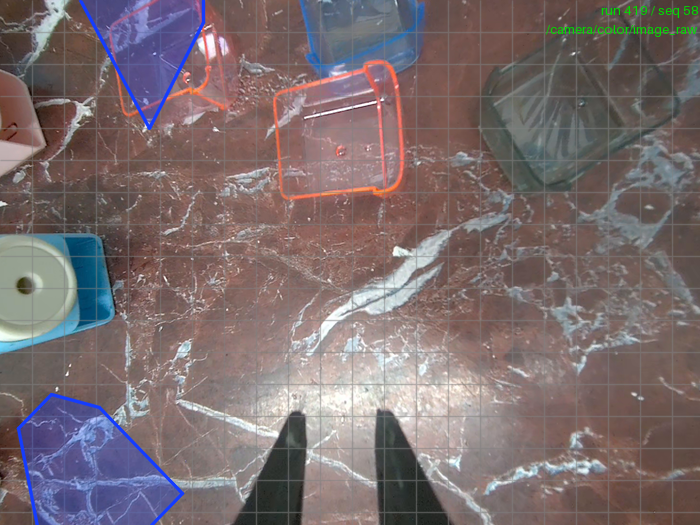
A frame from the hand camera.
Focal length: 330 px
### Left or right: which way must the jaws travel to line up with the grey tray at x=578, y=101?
right

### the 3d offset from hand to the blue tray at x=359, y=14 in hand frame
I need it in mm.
right: 10 millimeters, up: 113 millimeters, forward: 149 millimeters

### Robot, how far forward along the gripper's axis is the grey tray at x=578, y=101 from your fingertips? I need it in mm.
approximately 104 millimeters

